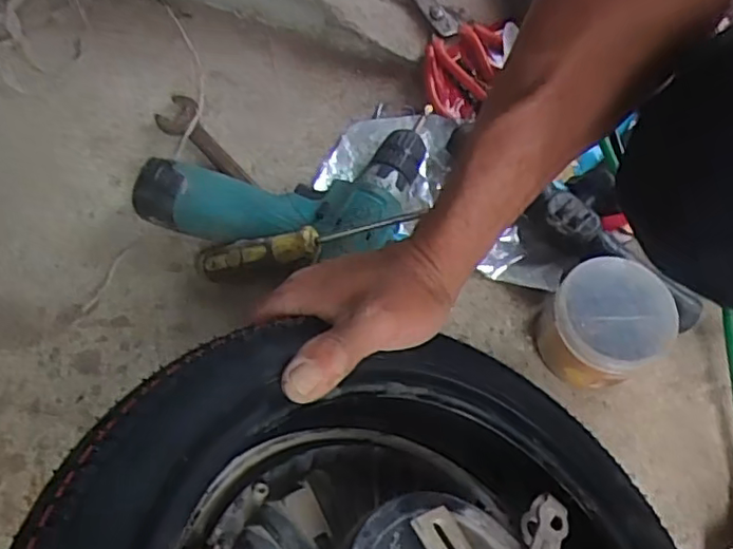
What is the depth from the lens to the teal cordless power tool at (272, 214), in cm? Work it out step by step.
Edge pixels: (132, 202), (424, 161)
Actual size across the view: about 24.1 cm
Apparent size = sqrt((424 - 132)^2 + (202 - 161)^2) = 295 px
Focal length: about 660 px
Distance = focal length * actual size / apparent size = 660 * 24.1 / 295 = 53.9 cm
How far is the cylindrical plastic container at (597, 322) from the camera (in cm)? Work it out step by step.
Edge pixels: (534, 323), (679, 323)
Actual size across the view: about 10.8 cm
Apparent size = 679 - 534 = 145 px
Distance = focal length * actual size / apparent size = 660 * 10.8 / 145 = 49.2 cm
